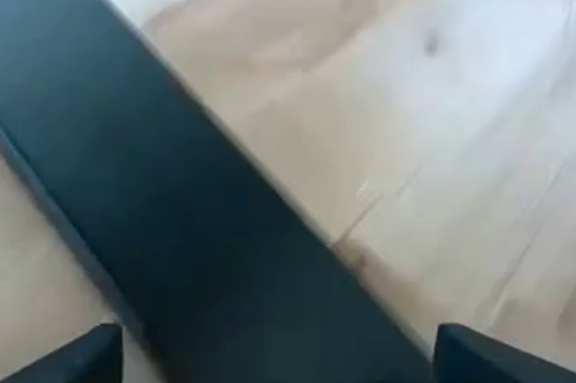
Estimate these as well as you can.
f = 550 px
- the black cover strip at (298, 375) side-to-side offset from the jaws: 0.6 centimeters to the right.
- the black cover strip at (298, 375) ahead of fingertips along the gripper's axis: 0.7 centimeters.
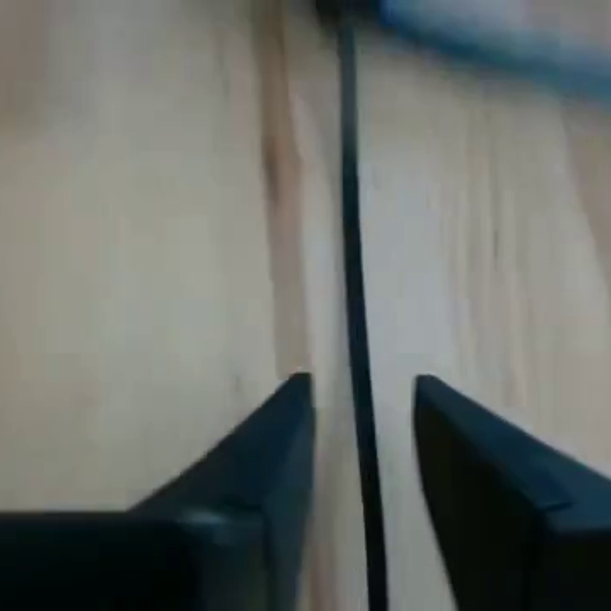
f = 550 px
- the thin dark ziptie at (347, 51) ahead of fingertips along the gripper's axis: 8.6 centimeters.
